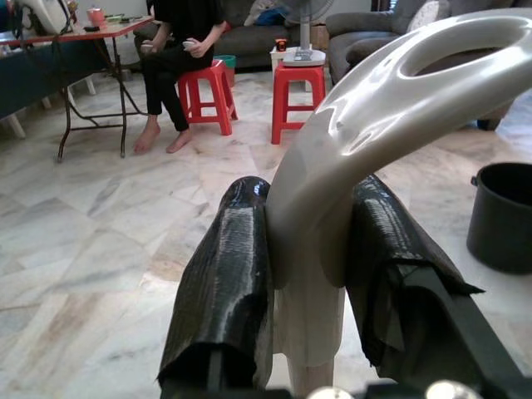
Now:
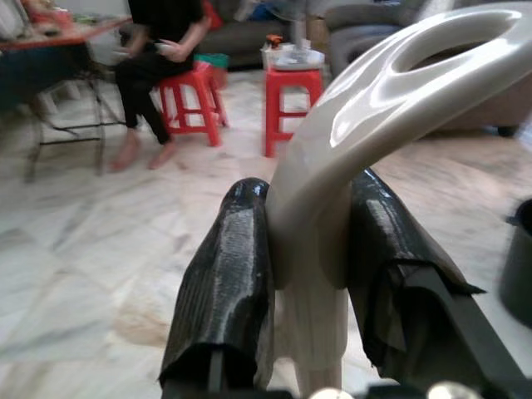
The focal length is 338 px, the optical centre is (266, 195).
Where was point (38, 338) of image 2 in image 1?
[87, 277]
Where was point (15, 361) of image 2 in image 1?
[70, 292]
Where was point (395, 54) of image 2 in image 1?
moved
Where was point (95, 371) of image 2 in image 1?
[137, 299]
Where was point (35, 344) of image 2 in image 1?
[85, 281]
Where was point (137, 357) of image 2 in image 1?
[171, 289]
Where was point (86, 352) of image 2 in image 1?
[129, 286]
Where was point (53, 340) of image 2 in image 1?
[99, 278]
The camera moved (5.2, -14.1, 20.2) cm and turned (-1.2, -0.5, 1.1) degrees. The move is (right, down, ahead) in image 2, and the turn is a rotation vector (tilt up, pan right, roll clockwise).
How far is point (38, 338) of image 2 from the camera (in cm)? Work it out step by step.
Match in image 1: (87, 277)
Lens distortion: small
With the camera's turn undone = (87, 277) rotated by (1.2, 0.5, -1.1) degrees = (93, 273)
Parallax in y = 273 − 338 = -65 px
Pixels from centre = 273 − 195 = 78 px
Depth = (focal length × move down − pixels from centre × move ahead) ÷ parallax = (338 × (-14.1) − 78 × 20.2) ÷ (-65) = (-4765.8 − 1575.6) ÷ (-65) = -6341.4 ÷ (-65) = 97.6 cm
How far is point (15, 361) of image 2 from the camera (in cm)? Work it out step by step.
Match in image 1: (70, 292)
Lens distortion: small
With the camera's turn undone = (70, 292) rotated by (1.2, 0.5, -1.1) degrees = (77, 288)
Parallax in y = 288 − 361 = -73 px
Pixels from centre = 288 − 195 = 93 px
Depth = (focal length × move down − pixels from centre × move ahead) ÷ parallax = (338 × (-14.1) − 93 × 20.2) ÷ (-73) = (-4765.8 − 1878.6) ÷ (-73) = -6644.4 ÷ (-73) = 91.0 cm
